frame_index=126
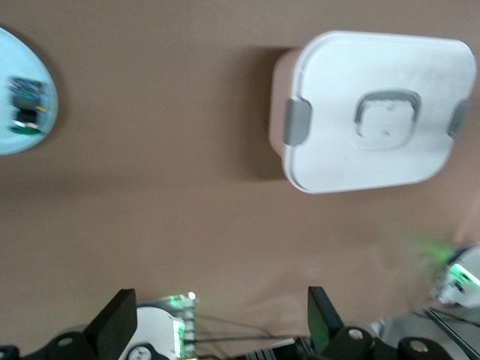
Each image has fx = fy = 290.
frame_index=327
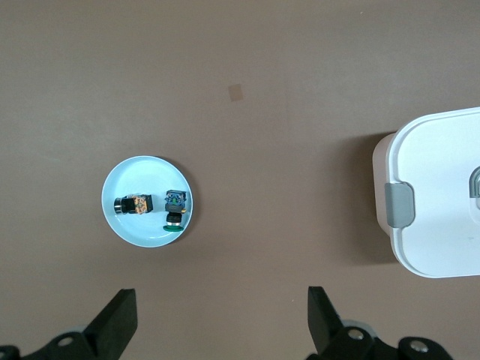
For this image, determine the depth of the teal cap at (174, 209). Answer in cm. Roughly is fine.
56

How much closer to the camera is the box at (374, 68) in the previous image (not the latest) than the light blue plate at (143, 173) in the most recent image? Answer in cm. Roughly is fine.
17

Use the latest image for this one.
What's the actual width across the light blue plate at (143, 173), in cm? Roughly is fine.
19

